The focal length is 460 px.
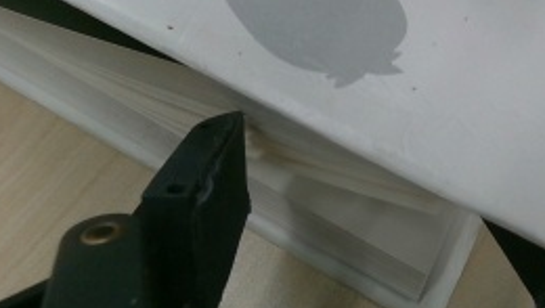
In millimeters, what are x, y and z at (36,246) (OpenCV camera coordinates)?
(-75, 29, 158)

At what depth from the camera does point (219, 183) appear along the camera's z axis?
0.264 feet

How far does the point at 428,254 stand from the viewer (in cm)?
10.4

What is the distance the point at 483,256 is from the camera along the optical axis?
132 millimetres

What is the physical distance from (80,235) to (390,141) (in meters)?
0.046

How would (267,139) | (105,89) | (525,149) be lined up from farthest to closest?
(105,89) > (267,139) > (525,149)

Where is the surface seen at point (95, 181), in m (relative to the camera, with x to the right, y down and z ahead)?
(-0.060, 0.009, 0.163)

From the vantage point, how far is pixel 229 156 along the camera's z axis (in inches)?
3.37

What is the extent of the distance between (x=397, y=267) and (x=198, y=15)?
0.244 ft

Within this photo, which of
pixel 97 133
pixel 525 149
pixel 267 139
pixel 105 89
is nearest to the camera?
pixel 525 149

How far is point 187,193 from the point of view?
0.234 feet

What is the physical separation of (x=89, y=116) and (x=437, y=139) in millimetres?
134

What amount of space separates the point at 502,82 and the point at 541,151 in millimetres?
13

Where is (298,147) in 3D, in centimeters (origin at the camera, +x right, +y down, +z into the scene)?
(0.6, -0.1, 9.8)

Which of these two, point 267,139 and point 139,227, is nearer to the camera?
point 139,227

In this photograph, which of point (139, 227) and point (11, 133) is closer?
point (139, 227)

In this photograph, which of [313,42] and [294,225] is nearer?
[313,42]

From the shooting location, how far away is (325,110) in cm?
6.6

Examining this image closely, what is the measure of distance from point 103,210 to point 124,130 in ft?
0.091

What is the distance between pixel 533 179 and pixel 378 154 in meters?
0.021

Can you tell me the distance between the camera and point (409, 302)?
0.132 m

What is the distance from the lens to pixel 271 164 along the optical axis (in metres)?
0.111

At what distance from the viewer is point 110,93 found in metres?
0.128
